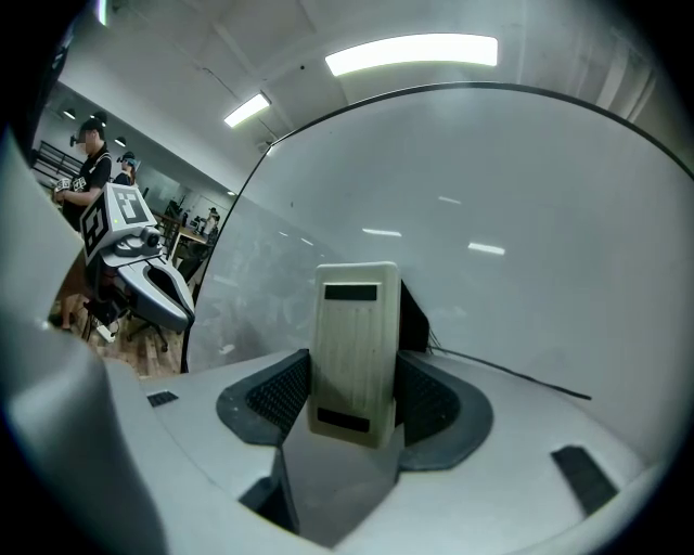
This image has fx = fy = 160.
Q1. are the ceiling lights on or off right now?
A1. The ceiling lights are on.

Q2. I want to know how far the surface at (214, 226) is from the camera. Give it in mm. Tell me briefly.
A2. Relative to the camera, the surface at (214, 226) sits at a depth of 4079 mm.

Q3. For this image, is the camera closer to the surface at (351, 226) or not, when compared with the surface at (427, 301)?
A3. No.

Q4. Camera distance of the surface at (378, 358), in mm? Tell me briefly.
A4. Seen from the camera, the surface at (378, 358) lies at a depth of 79 mm.

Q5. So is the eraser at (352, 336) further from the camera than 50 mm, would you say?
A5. Yes.

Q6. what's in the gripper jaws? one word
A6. Eraser

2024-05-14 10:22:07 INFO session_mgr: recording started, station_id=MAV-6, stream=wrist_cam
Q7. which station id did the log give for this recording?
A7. The station id in the log is MAV-6.

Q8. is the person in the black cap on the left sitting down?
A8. No, they're standing.

